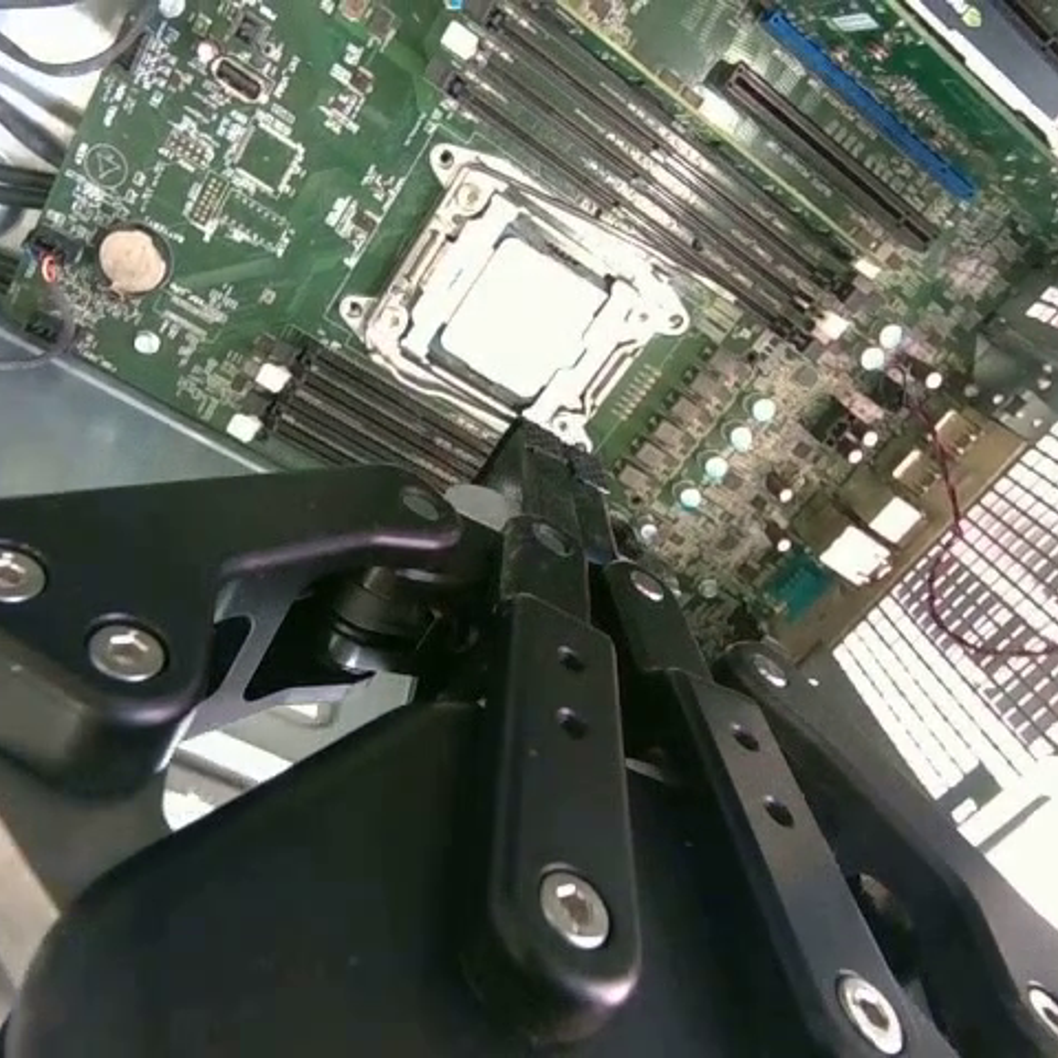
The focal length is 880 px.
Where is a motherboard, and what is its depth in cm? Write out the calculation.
Location: (710, 241)
Opposite edges: (20, 320), (986, 320)
Size in the image = 986 - 20 = 966 px
Physical size ≈ 33.3 cm
Depth = focal length * physical size / size in the image = 880 * 33.3 / 966 = 30.3 cm
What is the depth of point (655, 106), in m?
0.268
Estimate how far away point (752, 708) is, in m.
0.102
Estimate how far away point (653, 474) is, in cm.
33.0
